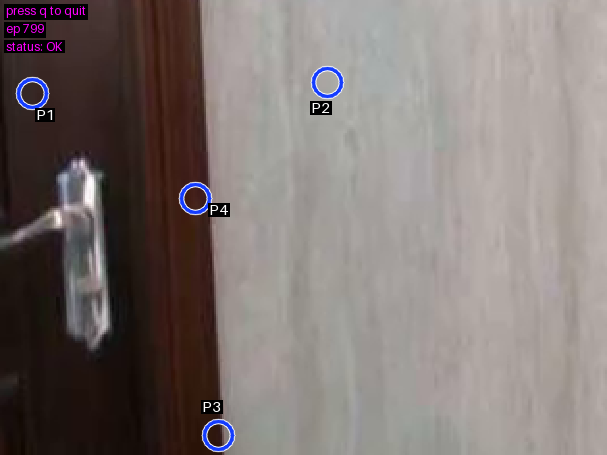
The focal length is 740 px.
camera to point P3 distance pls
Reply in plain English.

Maybe 28.9 in.

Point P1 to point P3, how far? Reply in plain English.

Estimated: 12.6 in.

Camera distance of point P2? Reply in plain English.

Around 30.6 in.

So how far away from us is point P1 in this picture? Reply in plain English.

32.3 in.

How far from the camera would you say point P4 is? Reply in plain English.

Somewhere near 28.9 in.

